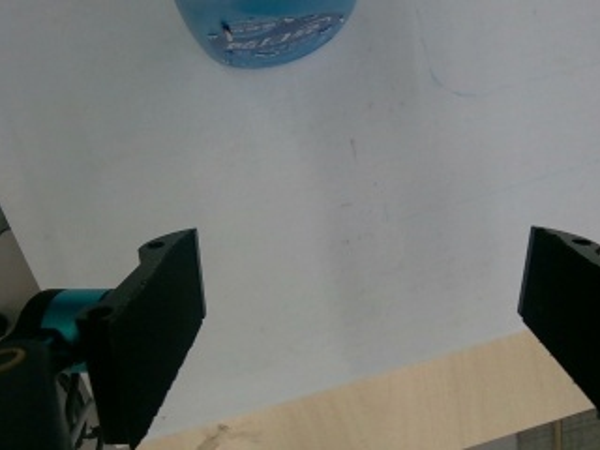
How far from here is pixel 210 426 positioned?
320 mm

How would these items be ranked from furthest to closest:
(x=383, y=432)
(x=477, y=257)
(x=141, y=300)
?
1. (x=383, y=432)
2. (x=477, y=257)
3. (x=141, y=300)

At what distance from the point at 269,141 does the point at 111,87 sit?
105mm

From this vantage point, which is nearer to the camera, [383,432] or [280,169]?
[280,169]

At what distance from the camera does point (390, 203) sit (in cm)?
28.9

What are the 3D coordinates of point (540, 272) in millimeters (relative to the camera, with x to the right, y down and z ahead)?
(57, 11, 94)

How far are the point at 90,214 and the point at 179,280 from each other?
0.214m

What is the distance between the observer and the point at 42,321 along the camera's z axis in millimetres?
73

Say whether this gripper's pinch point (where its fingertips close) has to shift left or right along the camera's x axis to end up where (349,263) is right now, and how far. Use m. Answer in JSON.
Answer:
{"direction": "right", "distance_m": 0.023}

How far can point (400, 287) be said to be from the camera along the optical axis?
0.995 ft

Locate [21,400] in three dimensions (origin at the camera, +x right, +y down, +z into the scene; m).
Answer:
(-0.035, 0.022, 0.052)

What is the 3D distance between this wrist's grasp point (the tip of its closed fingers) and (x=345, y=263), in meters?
0.186

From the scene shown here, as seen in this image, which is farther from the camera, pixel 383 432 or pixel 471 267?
pixel 383 432

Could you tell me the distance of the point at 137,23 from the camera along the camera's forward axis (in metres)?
0.258

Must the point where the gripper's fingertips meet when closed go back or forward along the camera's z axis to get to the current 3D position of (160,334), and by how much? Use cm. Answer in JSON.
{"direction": "back", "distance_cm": 3.0}

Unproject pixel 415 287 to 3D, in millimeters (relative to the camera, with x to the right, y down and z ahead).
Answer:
(88, 47, 304)

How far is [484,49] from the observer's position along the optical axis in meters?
0.269

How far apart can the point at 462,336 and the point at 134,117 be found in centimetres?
28.8

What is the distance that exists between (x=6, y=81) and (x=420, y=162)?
27.0 centimetres

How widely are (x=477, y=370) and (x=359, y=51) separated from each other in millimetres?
263

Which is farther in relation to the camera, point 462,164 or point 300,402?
point 300,402

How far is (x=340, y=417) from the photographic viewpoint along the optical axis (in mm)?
327

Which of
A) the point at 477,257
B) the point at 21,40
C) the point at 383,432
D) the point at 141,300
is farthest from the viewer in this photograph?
the point at 383,432

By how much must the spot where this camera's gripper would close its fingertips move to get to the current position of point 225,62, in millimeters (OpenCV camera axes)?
(-58, -104, 134)

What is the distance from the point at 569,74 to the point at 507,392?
25.4 cm

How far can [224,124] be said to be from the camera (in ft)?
0.891

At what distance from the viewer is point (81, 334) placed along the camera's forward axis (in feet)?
0.214
